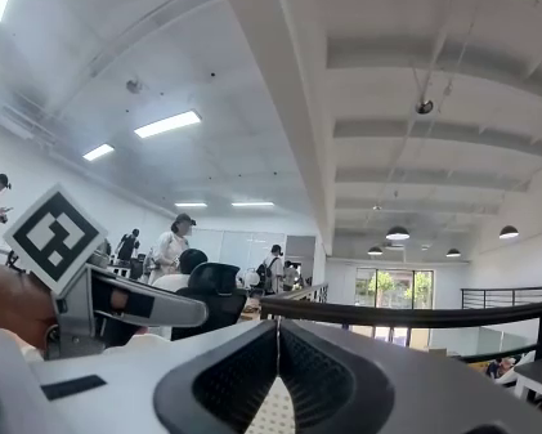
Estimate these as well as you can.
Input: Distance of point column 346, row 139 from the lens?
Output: Around 3.37 meters
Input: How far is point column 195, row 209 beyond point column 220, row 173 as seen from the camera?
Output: Around 1.35 meters
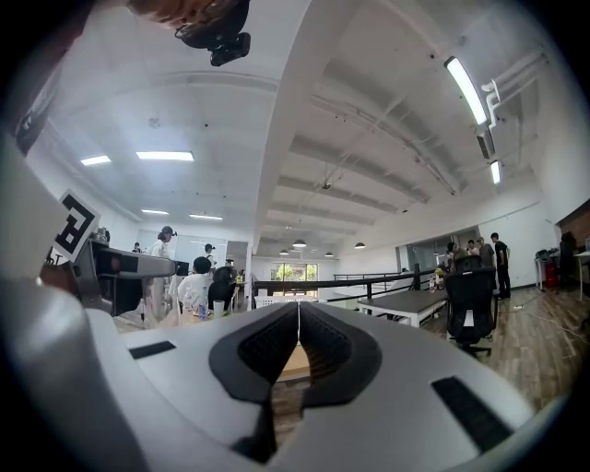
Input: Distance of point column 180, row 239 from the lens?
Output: Around 4.50 meters
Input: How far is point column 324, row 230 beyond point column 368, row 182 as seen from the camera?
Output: Around 2.93 meters
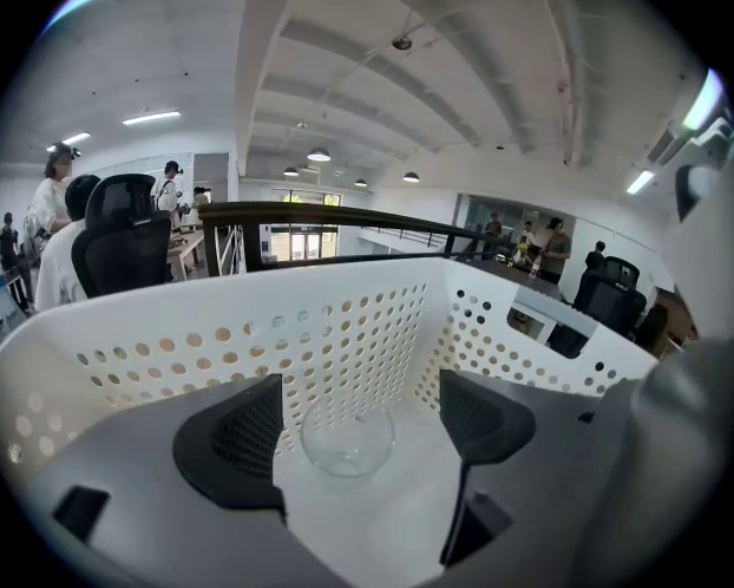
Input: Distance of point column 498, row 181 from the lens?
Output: Around 3.76 meters
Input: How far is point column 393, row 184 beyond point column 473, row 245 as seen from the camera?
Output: Around 1.60 meters
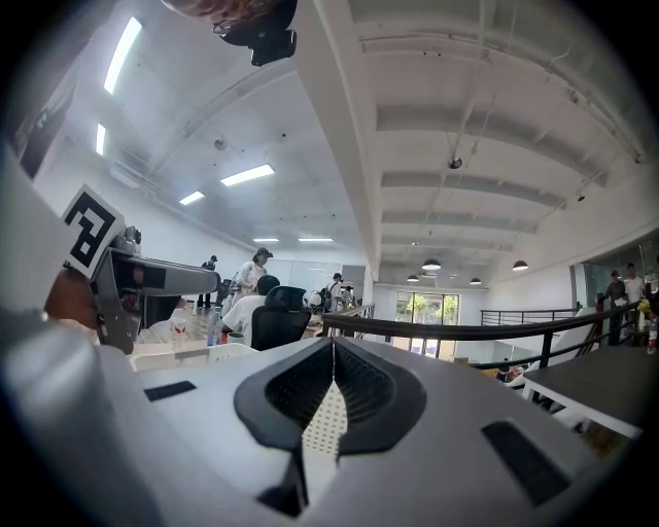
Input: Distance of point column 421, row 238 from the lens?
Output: Around 5.02 meters
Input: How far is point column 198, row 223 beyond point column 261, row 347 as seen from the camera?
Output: Around 3.72 meters
